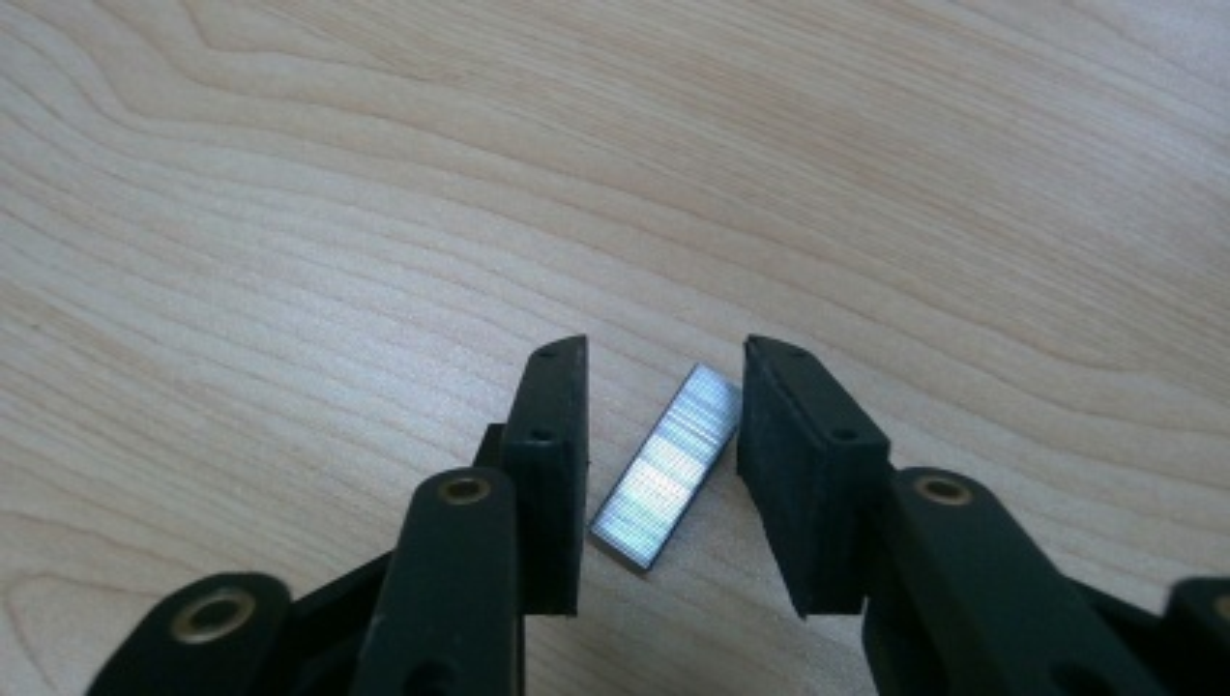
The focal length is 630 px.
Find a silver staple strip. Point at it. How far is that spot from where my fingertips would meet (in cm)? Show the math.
Where the fingertips would meet: at (663, 396), depth ≈ 11.2 cm
Silver staple strip: at (639, 514), depth ≈ 10.4 cm
Ahead = object depth − fingertip depth = 10.4 − 11.2 = -0.8 cm
Right of the fingertips ≈ -0.4 cm
Down from the fingertips ≈ 1.9 cm
Total distance = √(ahead² + right² + down²) = √((-0.8)² + (-0.4)² + 1.9²) = 2.1 cm
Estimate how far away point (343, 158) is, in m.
0.142
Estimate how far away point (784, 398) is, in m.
0.080
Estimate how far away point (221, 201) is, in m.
0.138
